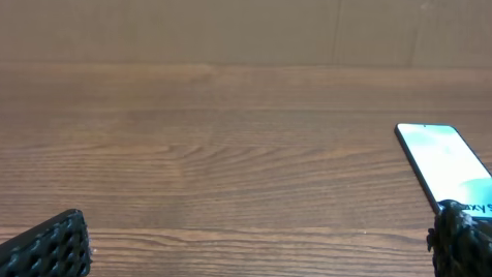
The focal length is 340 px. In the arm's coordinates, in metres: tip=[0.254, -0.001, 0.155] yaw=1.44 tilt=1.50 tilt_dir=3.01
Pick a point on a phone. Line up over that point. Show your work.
Phone: at (455, 179)
Spot straight below the gripper: below the picture
Offset right in the picture ≈ 0.220 m
Offset up in the picture ≈ 0.201 m
Picture right, in the arm's axes = (cos(yaw), sin(yaw)) = (cos(1.44), sin(1.44)) = (0.130, 0.991)
Picture up, in the arm's axes = (-sin(yaw), cos(yaw)) = (-0.991, 0.130)
Move = offset right × picture right + offset up × picture up = 0.220 × (0.130, 0.991) + 0.201 × (-0.991, 0.130) = (-0.171, 0.244) m
Goal = tip + move = (0.254, -0.001) + (-0.171, 0.244) = (0.083, 0.243) m
Length of the move = √((-0.171)² + 0.244²) = 0.298 m
Lined up before moving (within 0.02 m)? 0.298 ≥ 0.02, so no
